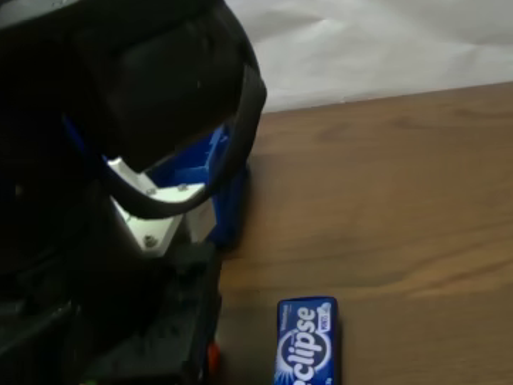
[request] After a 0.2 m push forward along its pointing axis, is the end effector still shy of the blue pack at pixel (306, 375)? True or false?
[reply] false
